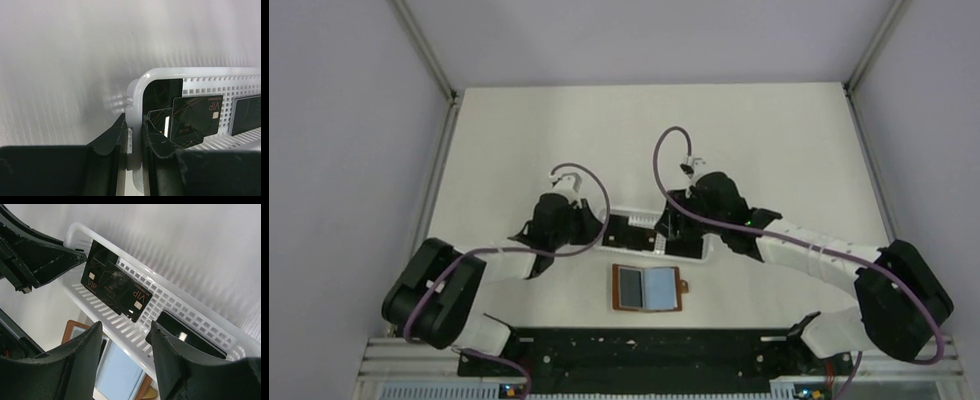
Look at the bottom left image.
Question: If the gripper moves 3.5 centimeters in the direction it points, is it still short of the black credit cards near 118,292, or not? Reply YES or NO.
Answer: YES

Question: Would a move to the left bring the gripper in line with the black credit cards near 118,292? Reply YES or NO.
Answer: YES

